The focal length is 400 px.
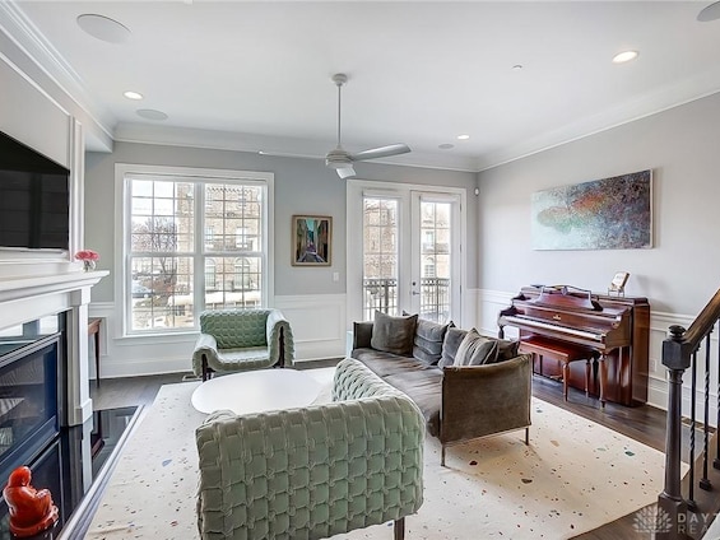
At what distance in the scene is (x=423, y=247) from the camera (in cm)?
594

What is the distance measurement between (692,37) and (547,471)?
3094 millimetres

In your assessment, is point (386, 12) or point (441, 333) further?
point (441, 333)

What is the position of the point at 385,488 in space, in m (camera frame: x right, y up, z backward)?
(0.11, -0.96, -1.76)

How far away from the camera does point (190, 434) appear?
10.3 ft

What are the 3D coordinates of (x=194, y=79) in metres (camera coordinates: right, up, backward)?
(-1.40, 1.61, -3.40)

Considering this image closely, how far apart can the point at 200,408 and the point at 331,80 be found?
2737mm

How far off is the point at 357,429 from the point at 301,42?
8.34 feet

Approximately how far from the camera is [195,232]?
16.3 feet

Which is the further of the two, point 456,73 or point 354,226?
point 354,226

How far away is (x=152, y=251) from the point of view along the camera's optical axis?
4831 millimetres

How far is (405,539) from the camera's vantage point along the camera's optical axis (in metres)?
1.97

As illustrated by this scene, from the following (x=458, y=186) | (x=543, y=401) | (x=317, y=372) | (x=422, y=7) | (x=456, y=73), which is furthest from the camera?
(x=458, y=186)

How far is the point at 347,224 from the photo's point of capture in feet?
18.0

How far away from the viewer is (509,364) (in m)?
2.74

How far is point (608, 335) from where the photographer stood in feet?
11.7

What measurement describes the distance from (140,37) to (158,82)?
750 mm

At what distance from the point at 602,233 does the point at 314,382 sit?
130 inches

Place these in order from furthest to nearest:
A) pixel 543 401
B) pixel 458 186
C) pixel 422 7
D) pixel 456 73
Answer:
pixel 458 186 > pixel 543 401 > pixel 456 73 > pixel 422 7

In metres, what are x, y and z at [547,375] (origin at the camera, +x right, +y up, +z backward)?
(2.13, -1.19, -4.49)

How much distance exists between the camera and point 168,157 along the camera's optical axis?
4.80 m

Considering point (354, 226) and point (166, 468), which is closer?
point (166, 468)

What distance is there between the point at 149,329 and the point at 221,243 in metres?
1.31
